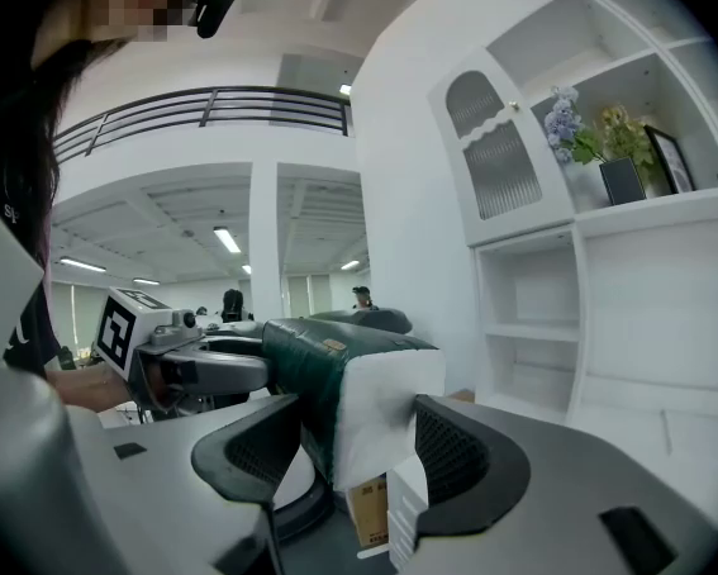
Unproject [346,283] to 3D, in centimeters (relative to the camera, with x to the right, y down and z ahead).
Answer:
(-33.8, -11.9, 507.5)

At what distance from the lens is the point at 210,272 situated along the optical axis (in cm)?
452.7

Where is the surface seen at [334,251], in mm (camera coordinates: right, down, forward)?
(-598, -899, 4711)

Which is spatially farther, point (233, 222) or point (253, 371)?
point (233, 222)

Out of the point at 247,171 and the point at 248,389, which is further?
the point at 247,171

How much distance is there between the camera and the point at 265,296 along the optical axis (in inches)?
52.45

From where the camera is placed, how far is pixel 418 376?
0.329ft

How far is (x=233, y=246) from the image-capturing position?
10.302 feet

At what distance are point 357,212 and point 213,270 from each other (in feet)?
13.599

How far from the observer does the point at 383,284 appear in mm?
1529

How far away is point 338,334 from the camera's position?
4.27 inches

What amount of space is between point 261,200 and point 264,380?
1653 millimetres

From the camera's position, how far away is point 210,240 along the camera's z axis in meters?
3.272

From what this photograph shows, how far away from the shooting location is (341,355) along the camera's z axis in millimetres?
92

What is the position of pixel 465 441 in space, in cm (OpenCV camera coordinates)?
(4.2, 6.1, 5.7)

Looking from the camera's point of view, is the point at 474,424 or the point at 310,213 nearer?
the point at 474,424

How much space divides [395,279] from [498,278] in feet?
2.764

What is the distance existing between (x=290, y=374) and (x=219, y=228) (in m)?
3.173

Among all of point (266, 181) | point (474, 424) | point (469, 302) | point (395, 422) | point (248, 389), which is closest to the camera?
point (474, 424)

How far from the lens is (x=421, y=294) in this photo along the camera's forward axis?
112.0 centimetres

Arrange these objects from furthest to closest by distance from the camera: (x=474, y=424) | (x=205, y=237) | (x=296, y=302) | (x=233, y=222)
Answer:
(x=296, y=302)
(x=205, y=237)
(x=233, y=222)
(x=474, y=424)

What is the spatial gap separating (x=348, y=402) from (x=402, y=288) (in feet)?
4.124

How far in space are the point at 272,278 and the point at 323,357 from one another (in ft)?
4.678
